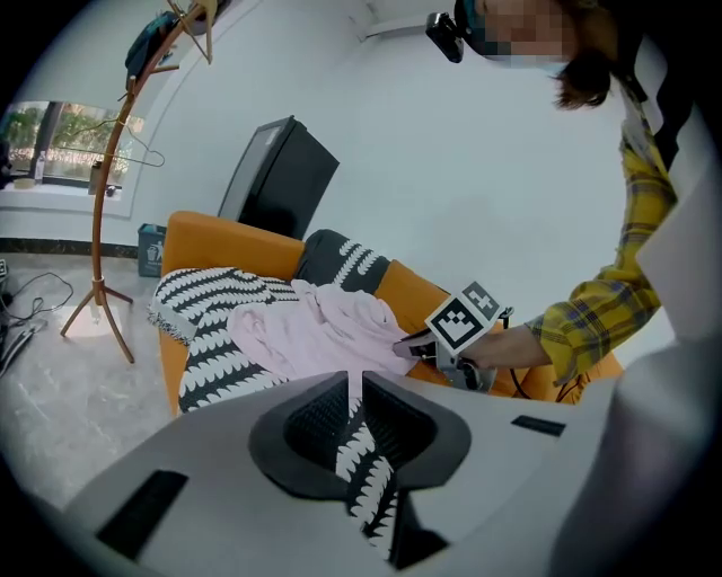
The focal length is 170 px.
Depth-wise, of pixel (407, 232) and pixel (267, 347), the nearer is pixel (267, 347).
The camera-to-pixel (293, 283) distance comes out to 717 millimeters.
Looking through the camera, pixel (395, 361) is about 347 millimeters away.
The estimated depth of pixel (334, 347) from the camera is 351 millimeters.
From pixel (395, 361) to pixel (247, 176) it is 958 millimeters.
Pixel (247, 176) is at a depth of 635 millimeters.
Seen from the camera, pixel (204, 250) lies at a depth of 440 millimeters.
